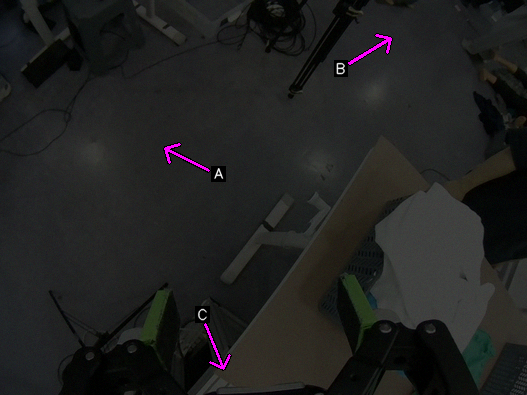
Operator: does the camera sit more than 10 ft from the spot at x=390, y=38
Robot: Nope
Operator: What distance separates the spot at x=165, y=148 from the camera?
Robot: 4.4 ft
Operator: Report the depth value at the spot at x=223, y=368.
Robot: 1.6 ft
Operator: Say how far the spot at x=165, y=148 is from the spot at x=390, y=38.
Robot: 5.7 ft
